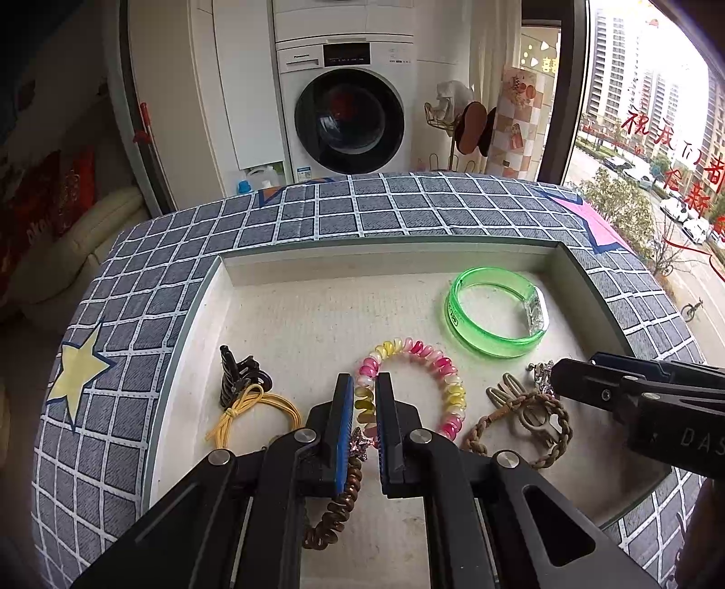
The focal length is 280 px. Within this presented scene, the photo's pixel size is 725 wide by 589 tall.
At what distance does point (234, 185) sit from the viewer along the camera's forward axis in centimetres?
109.6

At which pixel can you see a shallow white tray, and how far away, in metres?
(316, 312), 0.193 metres

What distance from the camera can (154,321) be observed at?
19.8 cm

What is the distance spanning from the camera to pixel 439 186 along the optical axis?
12.91 inches

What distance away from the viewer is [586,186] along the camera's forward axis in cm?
257.1

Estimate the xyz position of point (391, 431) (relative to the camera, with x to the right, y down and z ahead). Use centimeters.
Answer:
(0.8, 3.9, 8.3)

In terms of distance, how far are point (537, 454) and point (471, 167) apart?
4.332ft

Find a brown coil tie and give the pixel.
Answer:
(342, 503)

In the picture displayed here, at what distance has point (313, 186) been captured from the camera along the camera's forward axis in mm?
329

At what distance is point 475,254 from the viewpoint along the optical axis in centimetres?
20.6

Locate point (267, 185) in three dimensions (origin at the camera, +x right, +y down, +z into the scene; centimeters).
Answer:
(-45.7, -57.8, 115.2)

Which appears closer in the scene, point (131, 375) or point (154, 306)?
point (131, 375)

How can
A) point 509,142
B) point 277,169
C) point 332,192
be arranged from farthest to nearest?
1. point 277,169
2. point 509,142
3. point 332,192

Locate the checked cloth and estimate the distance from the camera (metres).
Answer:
(362, 204), 0.301 metres

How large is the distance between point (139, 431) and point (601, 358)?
31.2 centimetres

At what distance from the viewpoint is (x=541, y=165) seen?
0.903m

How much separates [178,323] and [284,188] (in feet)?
0.732

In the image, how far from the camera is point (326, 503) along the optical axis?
0.372 feet

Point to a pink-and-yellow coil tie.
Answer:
(447, 367)

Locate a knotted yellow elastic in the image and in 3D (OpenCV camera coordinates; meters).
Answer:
[232,410], at (-0.075, 0.056, 0.137)

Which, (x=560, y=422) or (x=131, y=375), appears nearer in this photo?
(x=560, y=422)

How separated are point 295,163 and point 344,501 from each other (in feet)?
4.542

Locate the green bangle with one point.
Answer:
(487, 347)
